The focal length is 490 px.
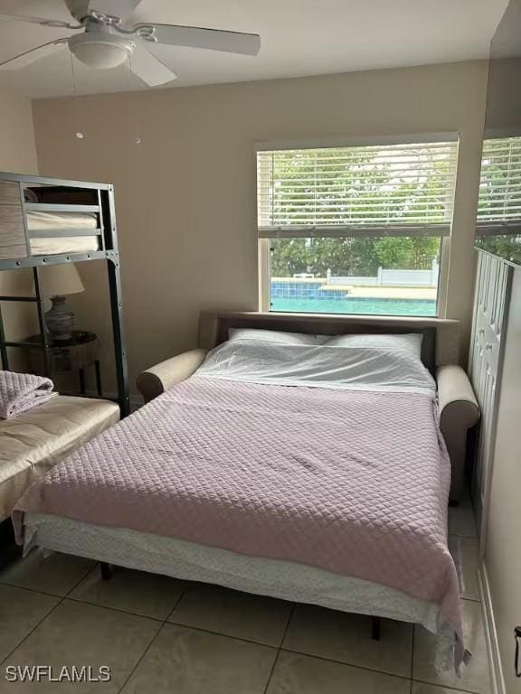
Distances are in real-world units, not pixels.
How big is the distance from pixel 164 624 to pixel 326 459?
0.90 m

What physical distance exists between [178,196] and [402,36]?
180 cm

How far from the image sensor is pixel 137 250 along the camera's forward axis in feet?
12.5

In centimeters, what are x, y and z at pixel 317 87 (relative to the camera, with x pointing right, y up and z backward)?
(37, 168, -319)

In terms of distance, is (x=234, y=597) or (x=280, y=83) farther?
(x=280, y=83)

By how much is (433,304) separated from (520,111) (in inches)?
85.9

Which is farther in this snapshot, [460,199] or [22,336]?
[22,336]

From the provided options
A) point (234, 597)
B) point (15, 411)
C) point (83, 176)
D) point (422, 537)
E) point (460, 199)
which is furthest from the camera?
point (83, 176)

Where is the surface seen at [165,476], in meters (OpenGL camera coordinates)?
(-0.37, -0.51, -1.95)

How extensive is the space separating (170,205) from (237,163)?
60cm

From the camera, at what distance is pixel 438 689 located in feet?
5.31

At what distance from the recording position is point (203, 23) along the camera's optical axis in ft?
7.59

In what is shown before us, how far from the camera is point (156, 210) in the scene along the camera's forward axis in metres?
3.70

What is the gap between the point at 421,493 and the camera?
5.92 feet

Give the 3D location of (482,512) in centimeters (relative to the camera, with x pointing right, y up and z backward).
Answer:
(99, -74, -219)

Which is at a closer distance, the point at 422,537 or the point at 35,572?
the point at 422,537

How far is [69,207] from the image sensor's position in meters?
2.52

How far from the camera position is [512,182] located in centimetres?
142

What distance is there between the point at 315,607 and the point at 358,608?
1.07 feet

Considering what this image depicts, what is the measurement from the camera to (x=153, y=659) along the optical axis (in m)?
1.75

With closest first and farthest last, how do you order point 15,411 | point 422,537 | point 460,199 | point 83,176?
point 422,537 → point 15,411 → point 460,199 → point 83,176

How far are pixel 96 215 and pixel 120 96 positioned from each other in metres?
1.30

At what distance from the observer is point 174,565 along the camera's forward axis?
1885mm
